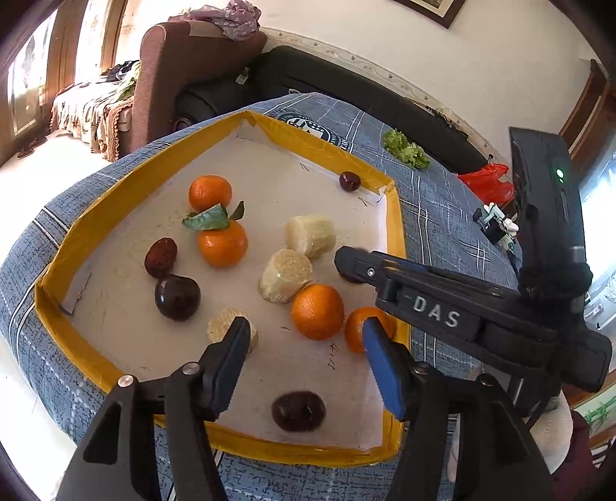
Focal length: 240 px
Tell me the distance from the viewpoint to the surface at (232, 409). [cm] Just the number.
11.4
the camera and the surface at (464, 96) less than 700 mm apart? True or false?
false
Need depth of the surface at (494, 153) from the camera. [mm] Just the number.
1281
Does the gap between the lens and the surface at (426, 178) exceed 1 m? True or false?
false
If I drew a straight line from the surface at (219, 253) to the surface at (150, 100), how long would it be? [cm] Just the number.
127.7
